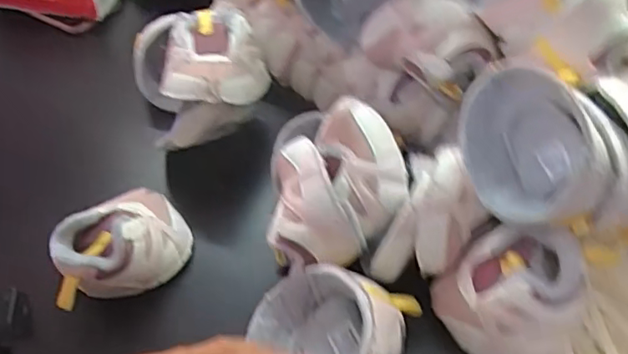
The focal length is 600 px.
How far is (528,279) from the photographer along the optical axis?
0.391m

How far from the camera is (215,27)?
56.9 cm

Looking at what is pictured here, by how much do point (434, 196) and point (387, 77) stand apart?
0.527 ft

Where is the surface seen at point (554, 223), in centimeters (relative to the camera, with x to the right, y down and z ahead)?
(15.6, 3.0, 38.9)

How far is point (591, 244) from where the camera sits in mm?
396

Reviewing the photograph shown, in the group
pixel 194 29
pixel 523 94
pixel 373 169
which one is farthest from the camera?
pixel 194 29

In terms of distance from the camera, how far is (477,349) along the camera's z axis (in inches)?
16.94

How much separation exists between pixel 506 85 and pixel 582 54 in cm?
5.9

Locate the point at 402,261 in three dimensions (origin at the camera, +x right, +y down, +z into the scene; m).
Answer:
(0.067, 0.064, 0.447)

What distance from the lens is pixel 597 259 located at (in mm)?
403

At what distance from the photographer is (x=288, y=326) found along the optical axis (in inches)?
17.19

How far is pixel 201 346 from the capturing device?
1.280ft

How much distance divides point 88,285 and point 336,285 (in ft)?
0.633

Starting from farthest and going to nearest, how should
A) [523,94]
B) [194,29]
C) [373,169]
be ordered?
[194,29] > [373,169] > [523,94]

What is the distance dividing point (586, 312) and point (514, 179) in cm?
10.3

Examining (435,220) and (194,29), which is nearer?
(435,220)

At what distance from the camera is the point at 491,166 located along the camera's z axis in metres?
0.425

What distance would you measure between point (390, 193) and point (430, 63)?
11.9 centimetres

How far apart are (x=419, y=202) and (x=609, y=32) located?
16.9 centimetres

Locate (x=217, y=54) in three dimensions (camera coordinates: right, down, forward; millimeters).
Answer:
(-85, -108, 527)

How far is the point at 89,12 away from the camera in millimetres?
719

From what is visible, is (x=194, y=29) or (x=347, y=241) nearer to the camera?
(x=347, y=241)

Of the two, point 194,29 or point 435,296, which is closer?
point 435,296
